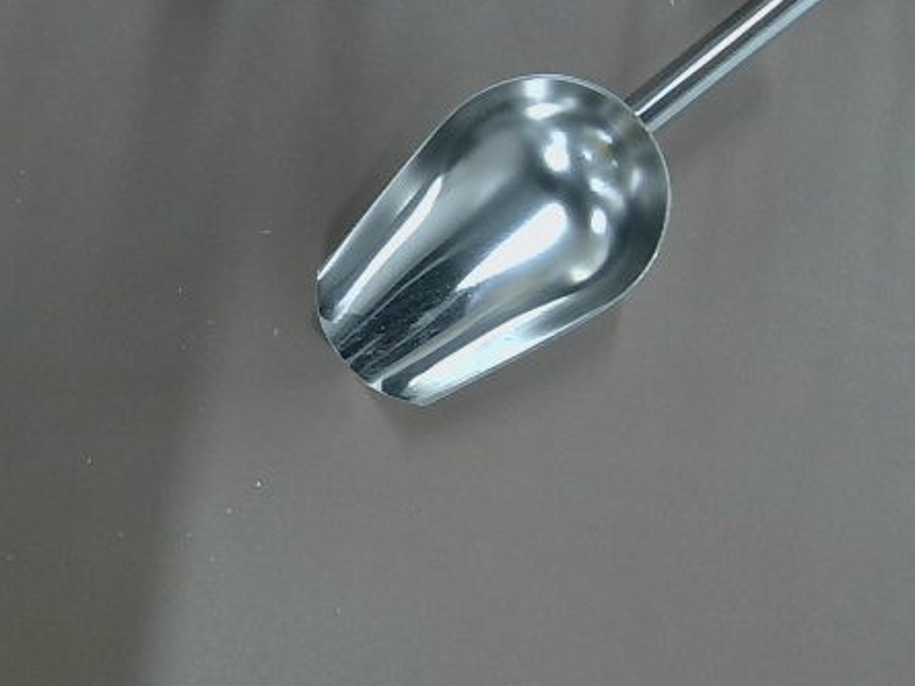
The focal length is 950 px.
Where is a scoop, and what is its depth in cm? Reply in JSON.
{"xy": [499, 250], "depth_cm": 38.0}
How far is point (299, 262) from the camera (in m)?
0.402
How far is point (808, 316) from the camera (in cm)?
40.5
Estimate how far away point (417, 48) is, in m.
0.410
